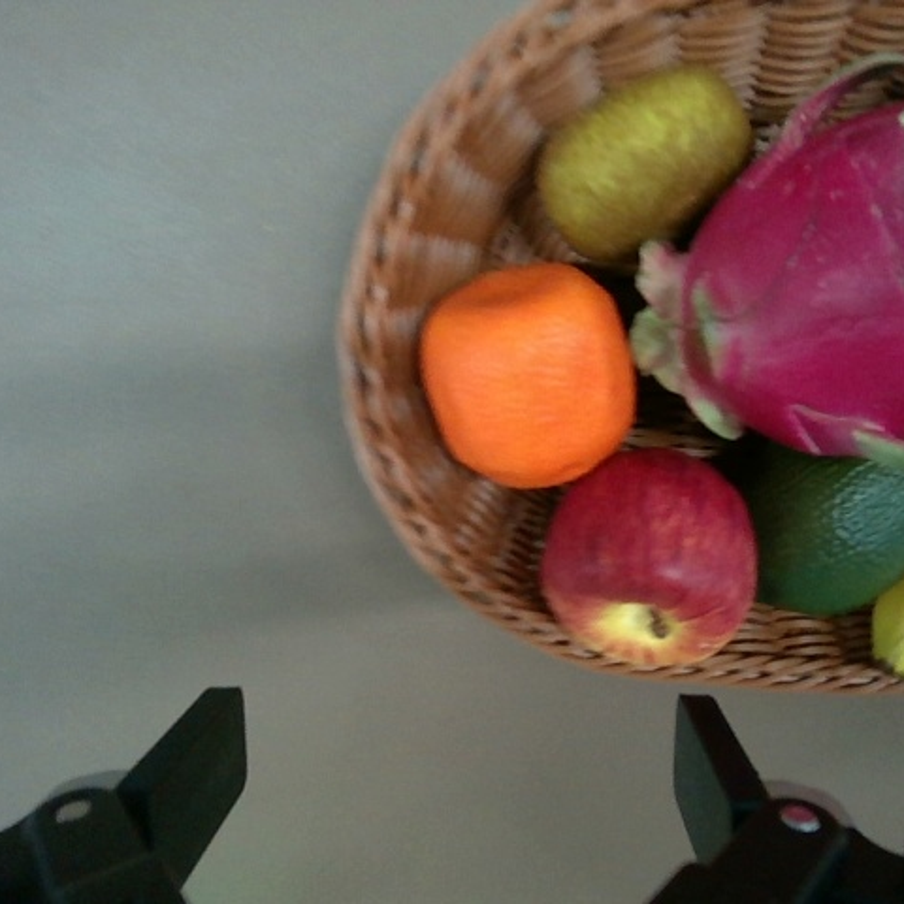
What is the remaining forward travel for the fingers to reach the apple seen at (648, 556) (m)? Approximately 0.06 m.
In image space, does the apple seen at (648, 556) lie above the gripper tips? Yes.
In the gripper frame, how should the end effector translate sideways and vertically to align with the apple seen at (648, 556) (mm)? 53 mm to the right and 28 mm up.
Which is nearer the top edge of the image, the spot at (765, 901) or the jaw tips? The jaw tips.
